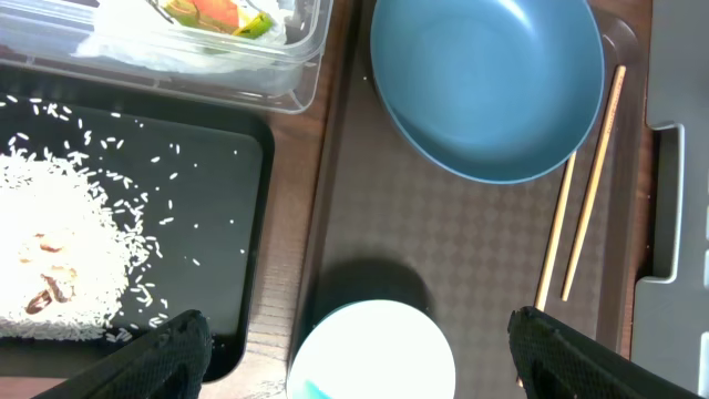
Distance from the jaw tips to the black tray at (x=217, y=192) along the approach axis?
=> 18.2 centimetres
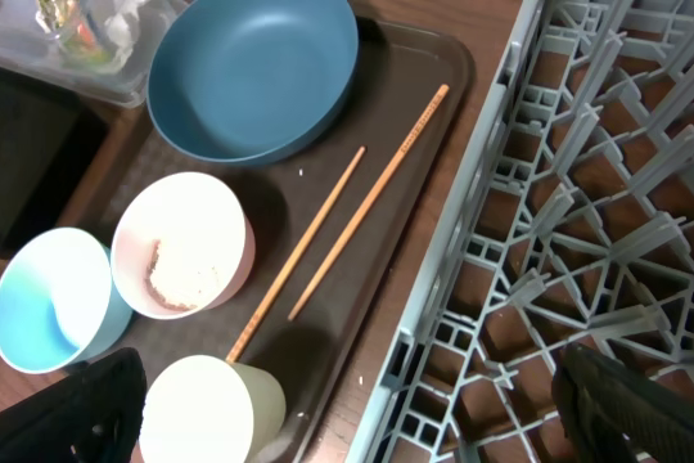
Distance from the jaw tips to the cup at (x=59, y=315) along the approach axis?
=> 24.1 centimetres
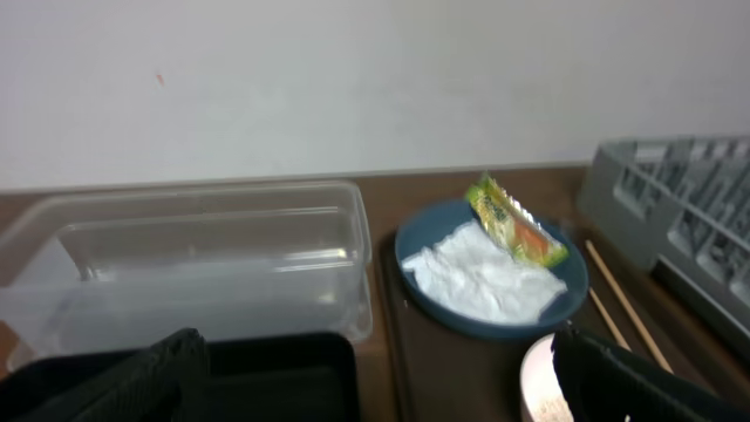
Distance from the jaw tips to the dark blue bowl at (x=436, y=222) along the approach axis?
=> 35.8 centimetres
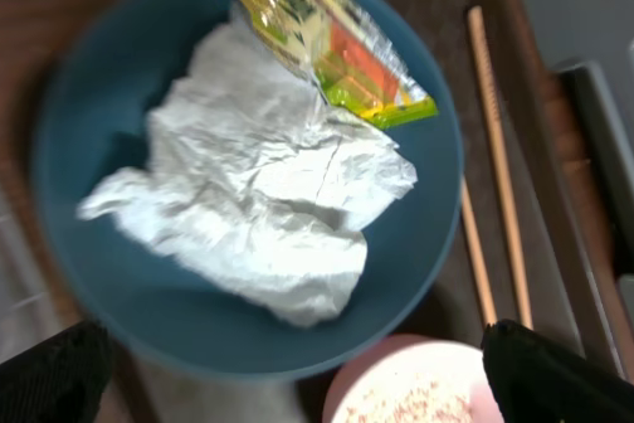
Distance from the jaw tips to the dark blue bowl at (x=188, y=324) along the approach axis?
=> 8.6 centimetres
